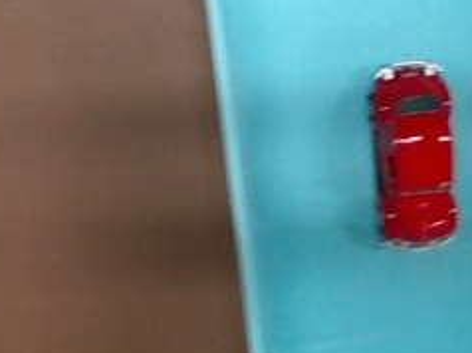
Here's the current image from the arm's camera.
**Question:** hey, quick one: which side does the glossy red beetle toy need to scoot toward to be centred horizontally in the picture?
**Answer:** left

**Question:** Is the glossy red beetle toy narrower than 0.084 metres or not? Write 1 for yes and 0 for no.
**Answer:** 1

